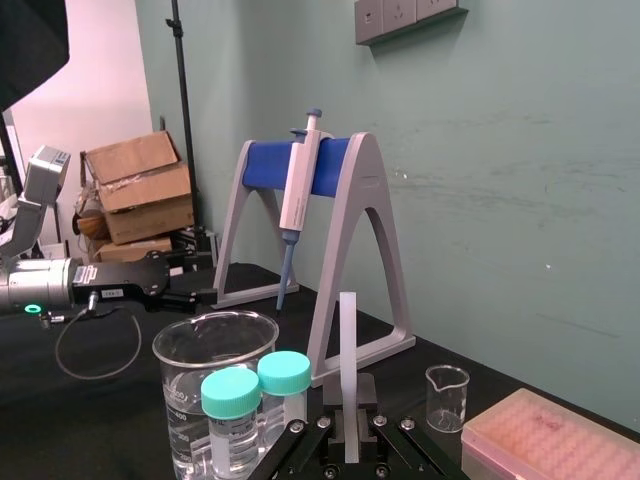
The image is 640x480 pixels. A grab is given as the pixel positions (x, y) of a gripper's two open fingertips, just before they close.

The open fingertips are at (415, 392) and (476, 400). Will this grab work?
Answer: Yes

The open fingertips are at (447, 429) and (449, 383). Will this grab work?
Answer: Yes

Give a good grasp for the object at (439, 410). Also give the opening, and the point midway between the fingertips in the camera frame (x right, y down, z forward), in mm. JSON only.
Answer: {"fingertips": [[413, 398], [478, 409]], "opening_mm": 59, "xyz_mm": [115, 149, 369]}

